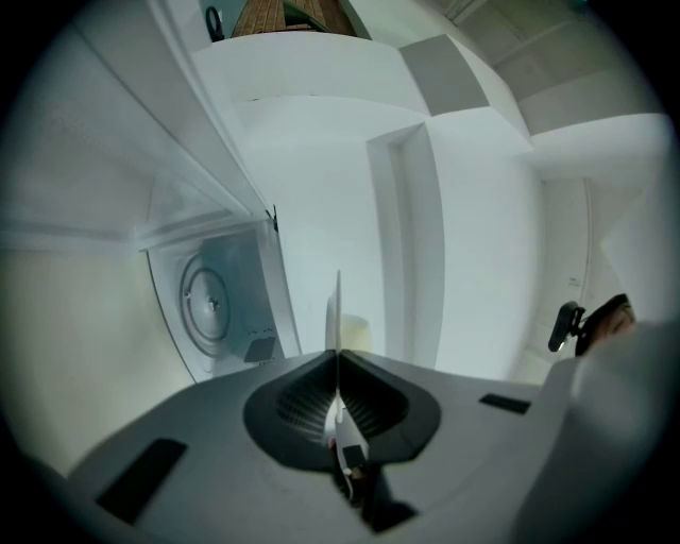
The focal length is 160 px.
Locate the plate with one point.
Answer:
[338,312]

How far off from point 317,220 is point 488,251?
2.314 feet

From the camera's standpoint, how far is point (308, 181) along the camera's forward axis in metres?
0.475

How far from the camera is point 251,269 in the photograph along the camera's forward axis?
41.5 centimetres

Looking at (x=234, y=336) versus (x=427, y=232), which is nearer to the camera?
(x=234, y=336)

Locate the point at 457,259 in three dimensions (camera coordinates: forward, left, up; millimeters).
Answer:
(484, -407, 41)

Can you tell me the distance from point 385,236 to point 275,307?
18.54 inches

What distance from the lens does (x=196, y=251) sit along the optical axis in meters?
0.266

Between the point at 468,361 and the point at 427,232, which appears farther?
the point at 468,361

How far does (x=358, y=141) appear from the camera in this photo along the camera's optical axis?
49.2 centimetres

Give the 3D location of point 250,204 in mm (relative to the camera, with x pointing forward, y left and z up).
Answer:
(145, 92, 69)

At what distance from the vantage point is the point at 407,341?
2.278 feet

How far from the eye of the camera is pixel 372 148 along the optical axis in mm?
509

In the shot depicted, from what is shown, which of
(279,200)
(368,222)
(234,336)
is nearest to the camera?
(234,336)

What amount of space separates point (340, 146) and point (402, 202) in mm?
310

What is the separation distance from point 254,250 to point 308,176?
0.952ft

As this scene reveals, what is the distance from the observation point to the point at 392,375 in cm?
6.9

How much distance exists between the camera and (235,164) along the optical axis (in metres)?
0.084
